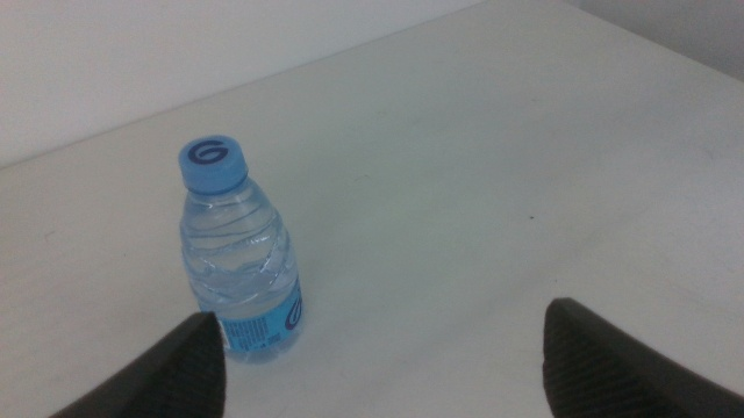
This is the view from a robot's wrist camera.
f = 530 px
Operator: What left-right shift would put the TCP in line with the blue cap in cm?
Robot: 8.5 left
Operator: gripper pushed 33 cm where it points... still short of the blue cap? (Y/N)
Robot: N
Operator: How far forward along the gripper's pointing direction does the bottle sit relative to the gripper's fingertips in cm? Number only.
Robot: 15.1
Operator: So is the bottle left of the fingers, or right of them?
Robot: left
